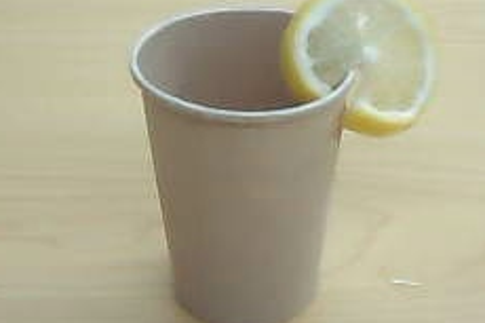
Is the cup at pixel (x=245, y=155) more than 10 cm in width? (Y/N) N.
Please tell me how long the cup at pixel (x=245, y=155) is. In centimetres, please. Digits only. 11.0
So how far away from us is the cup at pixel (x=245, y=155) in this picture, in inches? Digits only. 11.4
